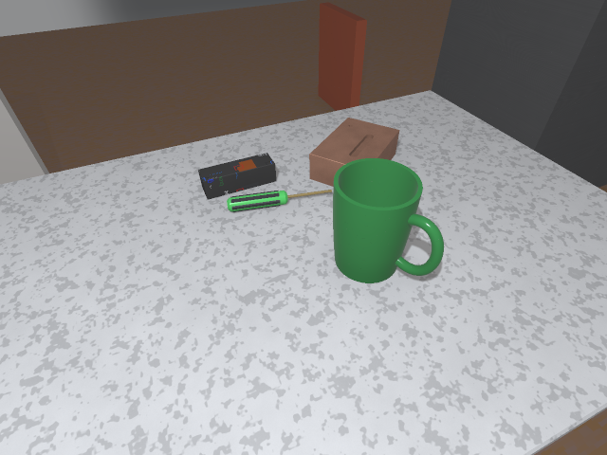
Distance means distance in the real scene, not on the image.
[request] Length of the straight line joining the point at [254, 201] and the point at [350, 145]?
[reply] 14.8 cm
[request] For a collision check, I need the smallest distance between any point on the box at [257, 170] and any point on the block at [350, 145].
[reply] 4.4 cm
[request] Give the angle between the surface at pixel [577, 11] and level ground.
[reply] 90°
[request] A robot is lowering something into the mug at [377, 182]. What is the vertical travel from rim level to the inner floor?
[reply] 9.7 cm
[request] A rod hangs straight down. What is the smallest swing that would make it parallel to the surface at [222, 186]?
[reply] 0°
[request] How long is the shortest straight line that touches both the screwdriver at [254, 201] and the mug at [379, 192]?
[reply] 7.4 cm
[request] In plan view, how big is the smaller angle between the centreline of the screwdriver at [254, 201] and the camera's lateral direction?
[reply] 12°
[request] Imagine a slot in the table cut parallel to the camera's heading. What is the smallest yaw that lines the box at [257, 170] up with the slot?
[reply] 67°
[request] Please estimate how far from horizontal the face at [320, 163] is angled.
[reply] 90°
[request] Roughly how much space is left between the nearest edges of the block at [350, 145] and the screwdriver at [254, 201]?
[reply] 1.8 cm
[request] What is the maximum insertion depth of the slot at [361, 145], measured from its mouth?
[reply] 0.5 cm
